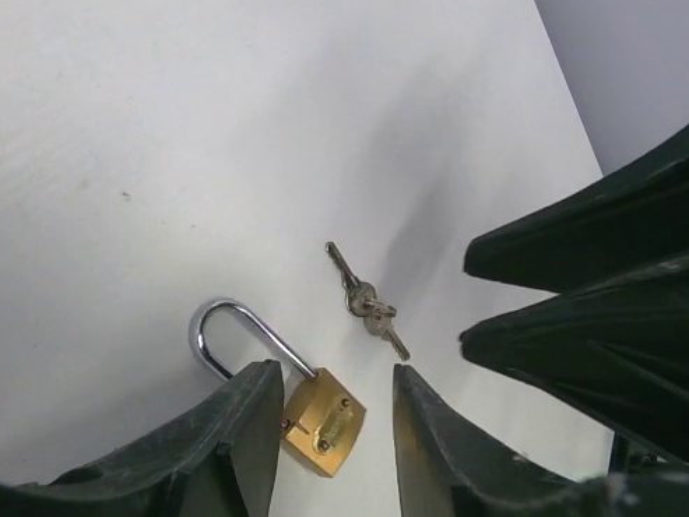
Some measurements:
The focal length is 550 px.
- After going 3 cm forward, am I still short of the small key at (x=379, y=326)? Answer yes or no.
- Yes
- Which way is the small key at (x=379, y=326) from the gripper, left or right?
- It's right for the small key at (x=379, y=326).
- What is the depth value of the brass padlock?
- It's 19.2 cm away.
- how much do we shift the wrist sideways to center the fingers on the brass padlock
- 0.6 cm to the left or so.
